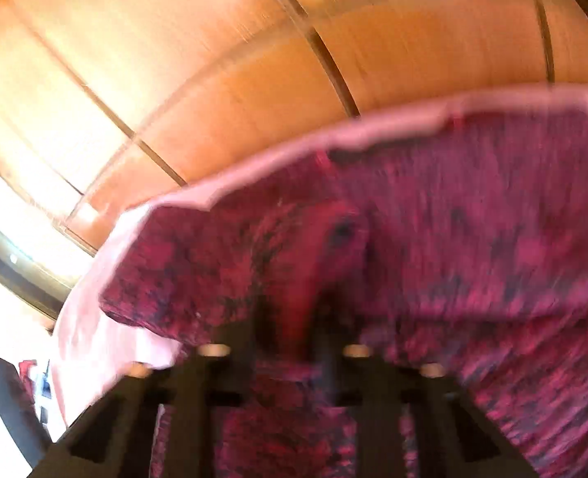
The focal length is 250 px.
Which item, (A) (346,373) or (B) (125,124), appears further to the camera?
(B) (125,124)

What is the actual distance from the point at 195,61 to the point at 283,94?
0.149 metres

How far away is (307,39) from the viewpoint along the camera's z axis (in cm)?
26.4

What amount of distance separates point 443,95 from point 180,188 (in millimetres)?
552

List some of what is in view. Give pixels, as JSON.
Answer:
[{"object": "garment", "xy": [467, 233]}]

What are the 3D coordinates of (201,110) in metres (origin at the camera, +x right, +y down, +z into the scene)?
(-0.155, -0.220, 0.371)

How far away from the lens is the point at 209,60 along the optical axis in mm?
295

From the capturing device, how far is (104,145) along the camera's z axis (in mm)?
422

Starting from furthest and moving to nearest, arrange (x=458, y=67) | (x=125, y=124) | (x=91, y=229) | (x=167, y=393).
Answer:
(x=91, y=229) → (x=125, y=124) → (x=458, y=67) → (x=167, y=393)

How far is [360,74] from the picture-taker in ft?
0.982

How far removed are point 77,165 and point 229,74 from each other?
1.644 feet

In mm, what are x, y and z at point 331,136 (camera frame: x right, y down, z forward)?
(51, -137, 317)

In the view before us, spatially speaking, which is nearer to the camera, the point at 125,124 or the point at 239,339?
the point at 239,339

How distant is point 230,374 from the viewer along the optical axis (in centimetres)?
7.0

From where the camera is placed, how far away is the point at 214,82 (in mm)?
327

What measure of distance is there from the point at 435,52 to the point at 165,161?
0.532 meters

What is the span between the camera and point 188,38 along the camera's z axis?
25.8 cm

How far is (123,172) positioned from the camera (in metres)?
0.493
